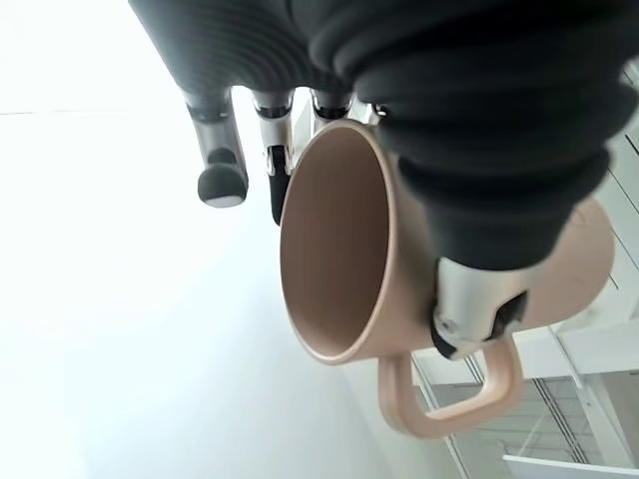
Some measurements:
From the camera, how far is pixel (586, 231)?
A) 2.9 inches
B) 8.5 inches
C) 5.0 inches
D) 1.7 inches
C) 5.0 inches
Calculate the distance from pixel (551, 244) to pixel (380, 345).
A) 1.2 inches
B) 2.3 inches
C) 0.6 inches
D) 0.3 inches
B) 2.3 inches
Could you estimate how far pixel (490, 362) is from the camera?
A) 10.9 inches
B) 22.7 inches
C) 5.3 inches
C) 5.3 inches
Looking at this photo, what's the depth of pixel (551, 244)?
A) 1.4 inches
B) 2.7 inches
B) 2.7 inches
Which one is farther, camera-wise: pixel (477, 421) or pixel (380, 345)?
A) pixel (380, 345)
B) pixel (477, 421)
B) pixel (477, 421)
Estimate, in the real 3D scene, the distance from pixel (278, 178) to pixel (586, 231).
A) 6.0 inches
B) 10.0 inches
A) 6.0 inches
